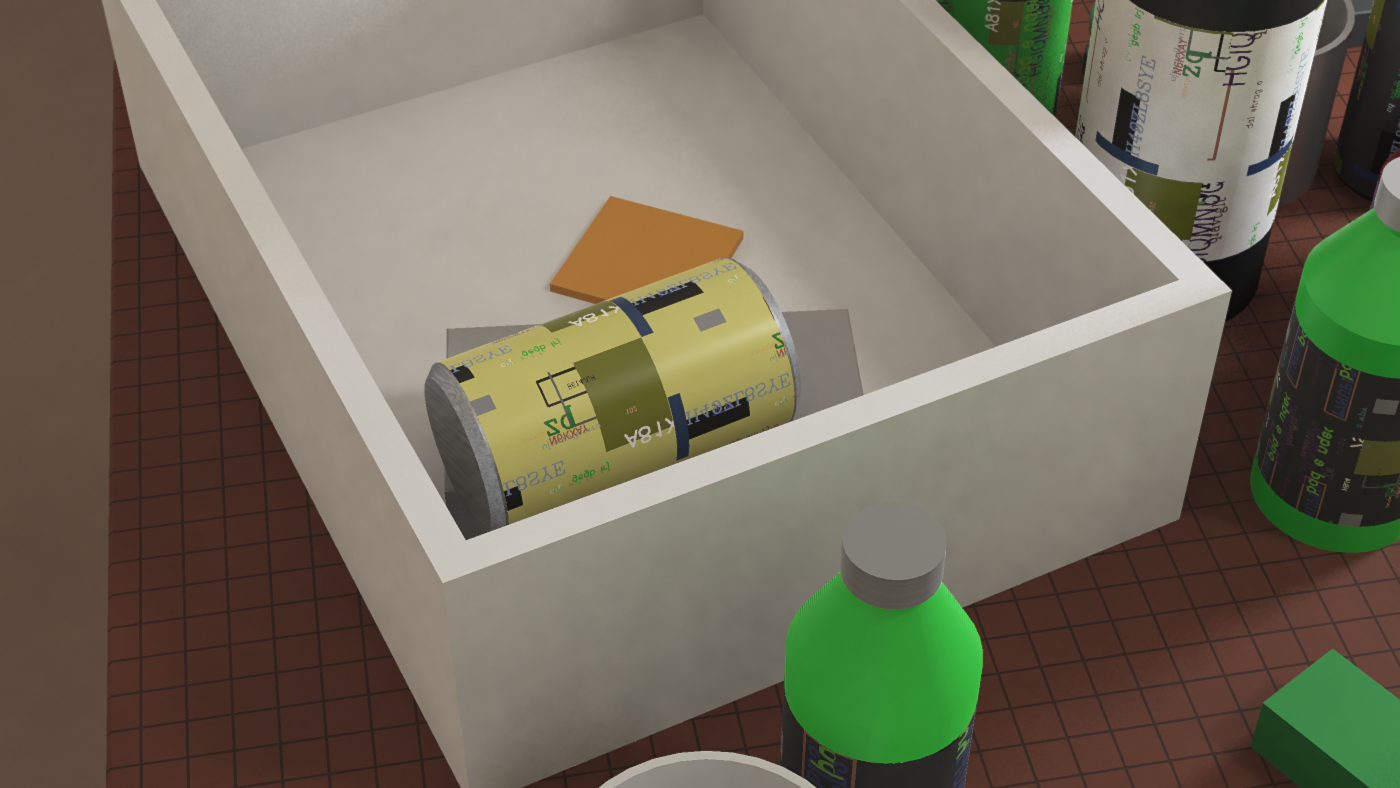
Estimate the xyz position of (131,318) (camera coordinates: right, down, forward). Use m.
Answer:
(-0.245, -0.032, 0.936)

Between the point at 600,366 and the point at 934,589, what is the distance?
0.567 feet

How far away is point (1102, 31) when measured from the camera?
86.2 cm

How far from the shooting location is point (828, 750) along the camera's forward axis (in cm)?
65.5

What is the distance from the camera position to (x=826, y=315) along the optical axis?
2.819 feet

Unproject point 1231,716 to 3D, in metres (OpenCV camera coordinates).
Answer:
(0.192, 0.116, 0.785)

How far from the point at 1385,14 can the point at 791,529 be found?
388 millimetres

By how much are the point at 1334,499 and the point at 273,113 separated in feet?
1.661

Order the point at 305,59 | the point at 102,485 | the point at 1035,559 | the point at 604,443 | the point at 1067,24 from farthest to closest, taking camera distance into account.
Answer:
the point at 102,485 → the point at 305,59 → the point at 1067,24 → the point at 1035,559 → the point at 604,443

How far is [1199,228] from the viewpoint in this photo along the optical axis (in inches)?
35.00

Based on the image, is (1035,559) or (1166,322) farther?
(1035,559)

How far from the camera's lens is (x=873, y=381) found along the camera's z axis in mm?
904

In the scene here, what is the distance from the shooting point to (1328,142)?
1.024 metres

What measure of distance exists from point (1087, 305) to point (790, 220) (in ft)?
0.599

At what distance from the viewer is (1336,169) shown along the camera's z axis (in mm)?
1000

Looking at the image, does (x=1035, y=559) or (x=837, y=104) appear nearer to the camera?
(x=1035, y=559)

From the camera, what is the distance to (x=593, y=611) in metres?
0.717
